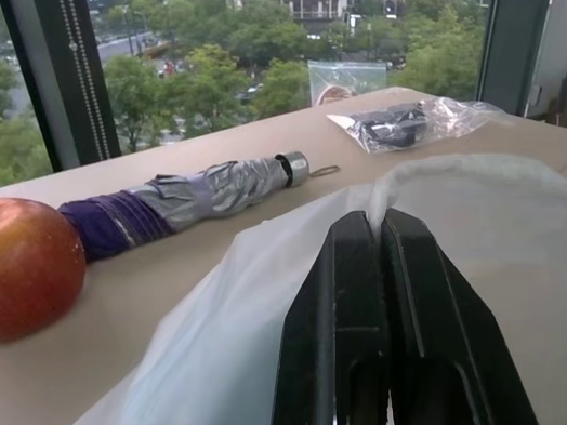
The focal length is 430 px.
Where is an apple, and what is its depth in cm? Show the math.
Pixel: (35, 253)
Edges: (35, 202), (35, 330)
Size in pixels = 330 - 202 = 128 px
Actual size ≈ 7.6 cm
Depth = focal length × actual size / size in pixels = 430 × 7.6 / 128 = 25.5 cm
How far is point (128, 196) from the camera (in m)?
0.33
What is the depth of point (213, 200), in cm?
36.0
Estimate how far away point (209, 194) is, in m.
0.36
